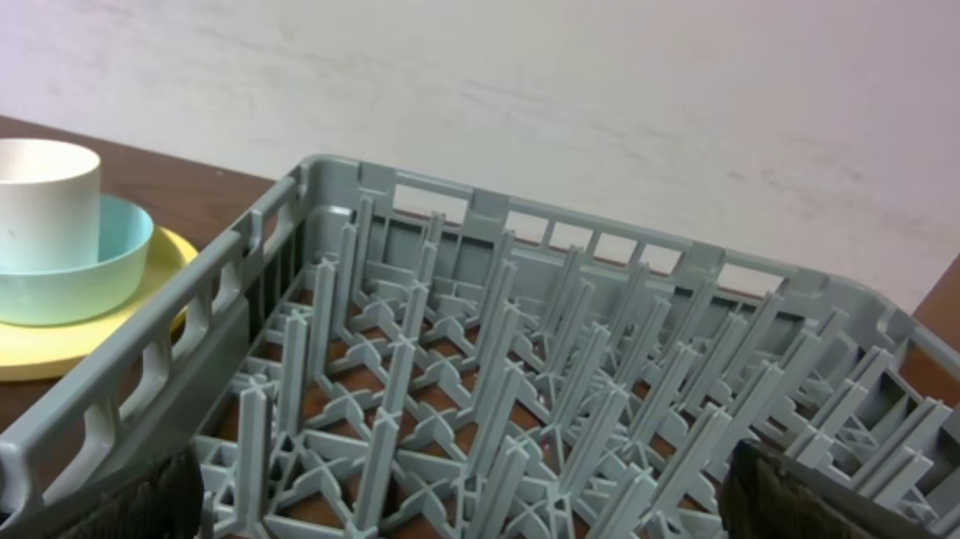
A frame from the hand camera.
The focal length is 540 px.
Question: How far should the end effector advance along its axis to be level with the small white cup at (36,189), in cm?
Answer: 22.3 cm.

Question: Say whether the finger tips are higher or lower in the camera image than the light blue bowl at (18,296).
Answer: Lower.

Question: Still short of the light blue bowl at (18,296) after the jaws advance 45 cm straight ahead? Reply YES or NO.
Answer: NO.

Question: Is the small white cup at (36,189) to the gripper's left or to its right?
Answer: Left.

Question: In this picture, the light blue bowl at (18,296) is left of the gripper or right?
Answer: Left.

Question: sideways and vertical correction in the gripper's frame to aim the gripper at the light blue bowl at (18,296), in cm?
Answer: Left: 24.8 cm and down: 5.5 cm.

